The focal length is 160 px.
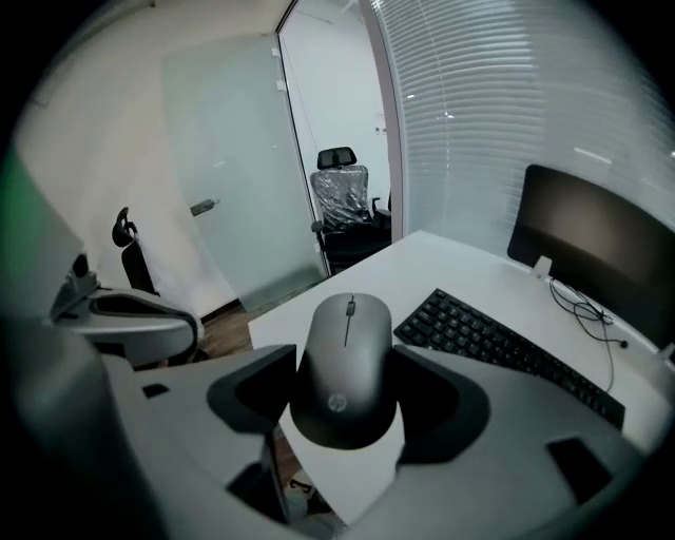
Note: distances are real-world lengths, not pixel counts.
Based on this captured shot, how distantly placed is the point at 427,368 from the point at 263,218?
4.477ft

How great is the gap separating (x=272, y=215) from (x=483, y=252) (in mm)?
1329

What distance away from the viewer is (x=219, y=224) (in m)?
1.00

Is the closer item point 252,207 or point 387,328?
point 387,328

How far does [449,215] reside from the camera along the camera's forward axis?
436 millimetres

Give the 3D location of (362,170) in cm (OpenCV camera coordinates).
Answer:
(18.1, -88.0, 127.3)

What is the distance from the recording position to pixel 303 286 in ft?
5.33

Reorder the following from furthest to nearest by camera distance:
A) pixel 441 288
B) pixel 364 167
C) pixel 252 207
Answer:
pixel 364 167 → pixel 252 207 → pixel 441 288

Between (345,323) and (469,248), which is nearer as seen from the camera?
(345,323)

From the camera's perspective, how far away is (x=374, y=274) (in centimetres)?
37.2

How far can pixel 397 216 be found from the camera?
23.87 inches

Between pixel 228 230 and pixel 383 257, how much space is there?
3.949ft

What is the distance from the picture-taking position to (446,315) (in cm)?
22.0

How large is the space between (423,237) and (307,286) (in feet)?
4.38

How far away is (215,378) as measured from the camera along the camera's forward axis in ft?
0.14

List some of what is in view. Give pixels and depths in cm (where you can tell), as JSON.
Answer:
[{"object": "keyboard", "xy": [507, 343]}, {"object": "dark grey oval mouse", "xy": [345, 372], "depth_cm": 7.7}]

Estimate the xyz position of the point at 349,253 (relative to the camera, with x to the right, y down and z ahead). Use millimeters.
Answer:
(57, -115, 1174)

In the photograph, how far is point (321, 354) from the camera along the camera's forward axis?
0.09 metres
